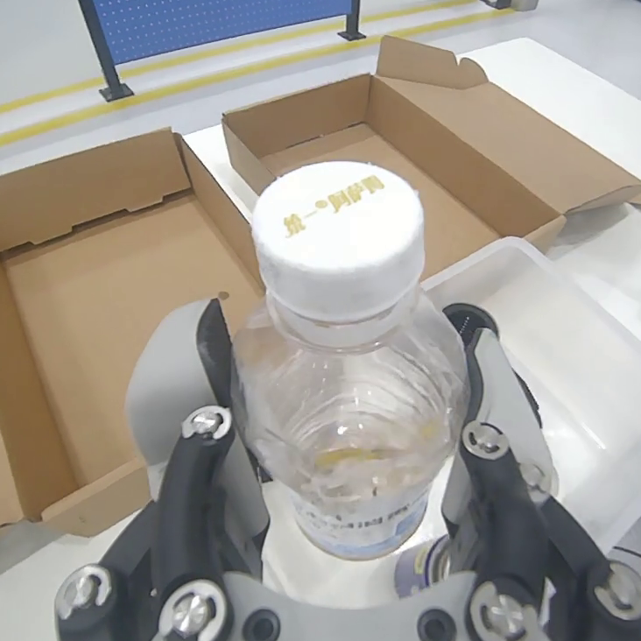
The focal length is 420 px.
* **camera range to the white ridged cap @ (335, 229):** 3.2 inches
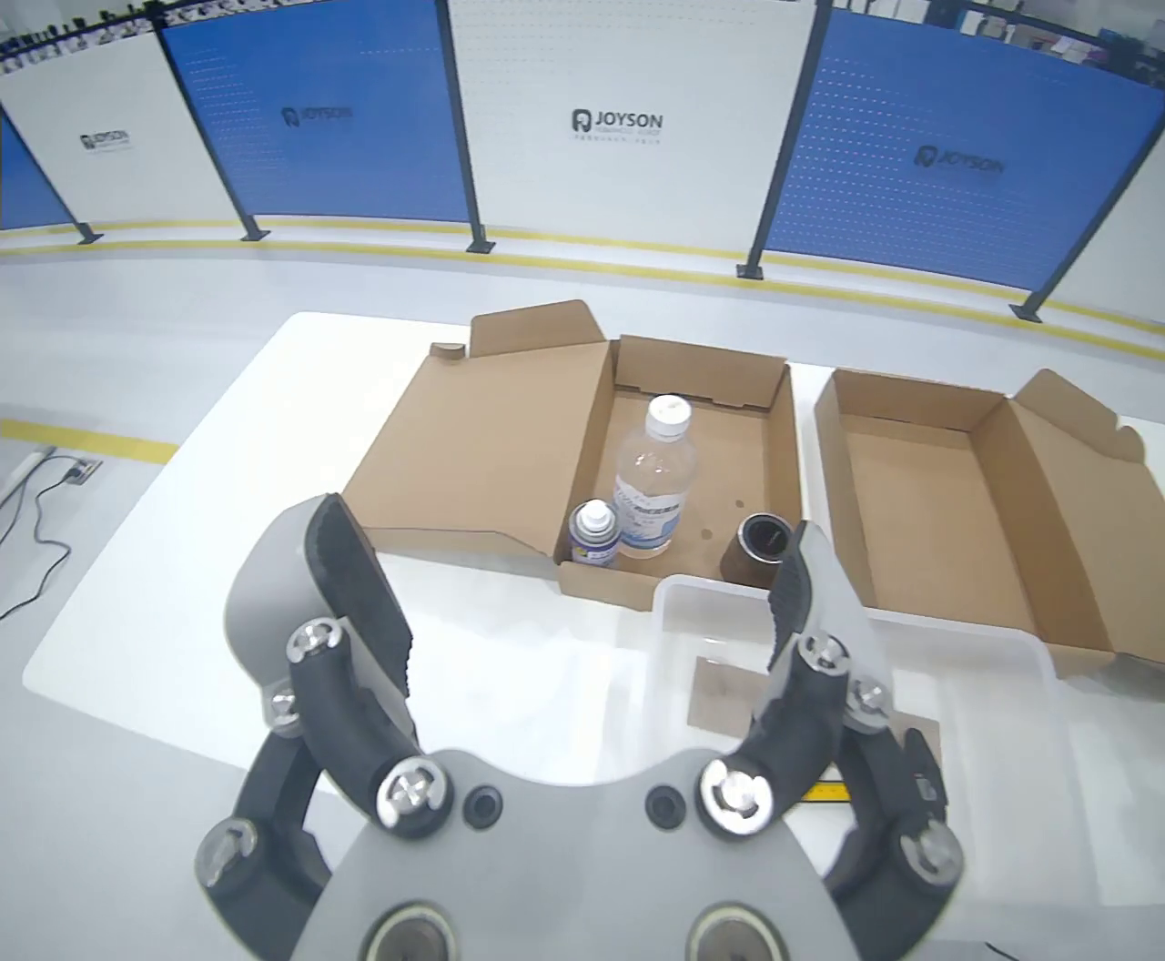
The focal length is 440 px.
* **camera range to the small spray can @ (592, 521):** 13.7 inches
